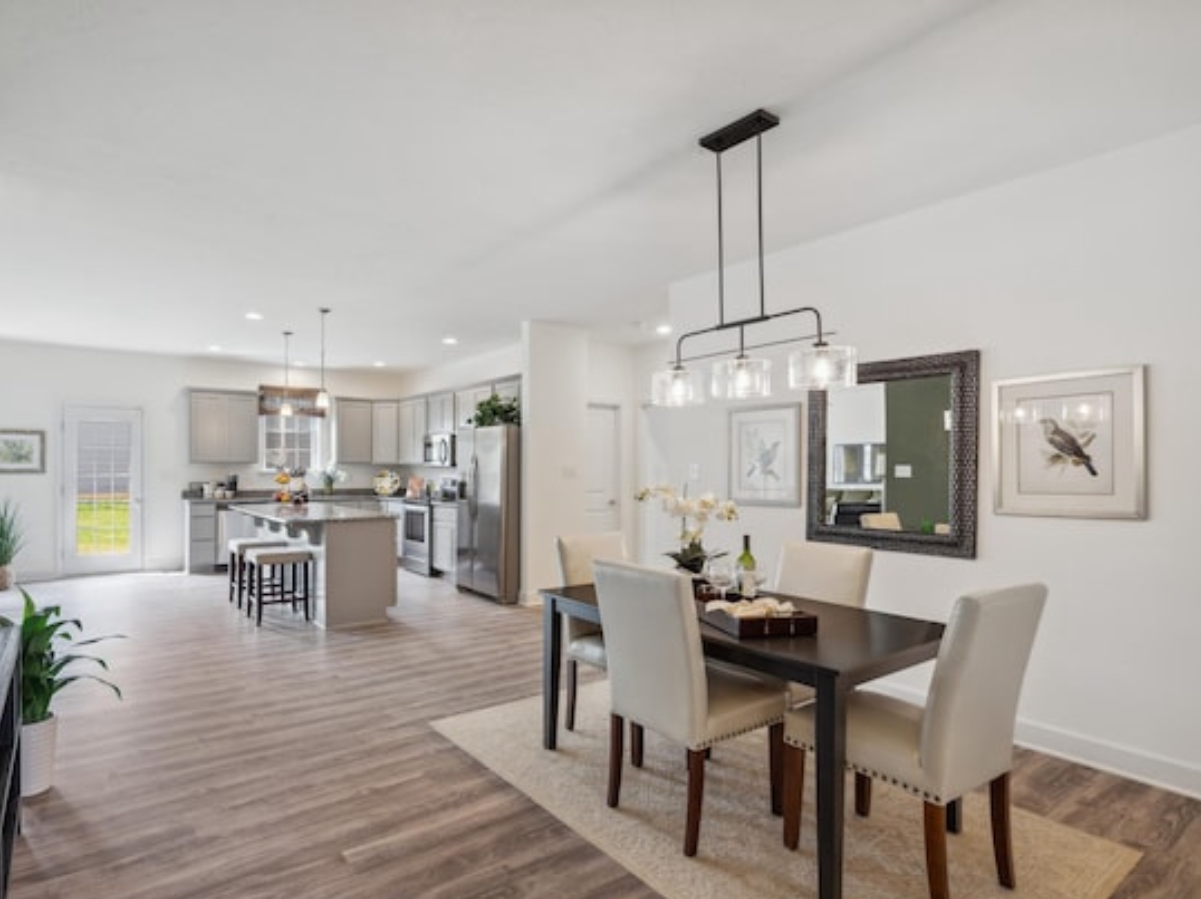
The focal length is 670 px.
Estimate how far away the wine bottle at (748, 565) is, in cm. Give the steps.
Opposite edges: (743, 535), (750, 598)
True span ~ 26.3 cm
Span in the image = sqrt((750 - 743)**2 + (598 - 535)**2) = 63 px
Depth = focal length * true span / span in the image = 670 * 26.3 / 63 = 279.7 cm
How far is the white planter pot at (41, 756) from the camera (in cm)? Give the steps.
Opposite edges: (38, 720), (38, 796)
True span ~ 30.5 cm
Span in the image = 796 - 720 = 76 px
Depth = focal length * true span / span in the image = 670 * 30.5 / 76 = 268.9 cm
